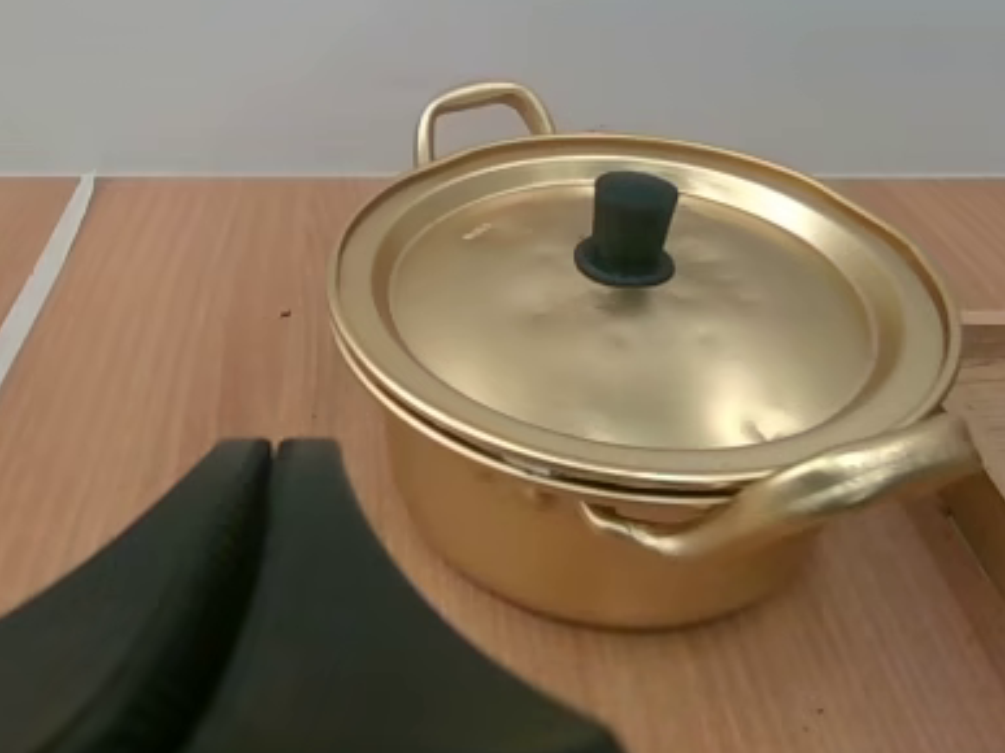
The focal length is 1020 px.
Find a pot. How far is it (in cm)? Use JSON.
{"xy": [575, 549], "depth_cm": 24.5}
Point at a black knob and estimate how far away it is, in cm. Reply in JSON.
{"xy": [632, 227], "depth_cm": 26.9}
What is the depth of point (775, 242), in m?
0.303
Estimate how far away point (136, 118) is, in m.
0.484
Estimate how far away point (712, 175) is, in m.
0.336
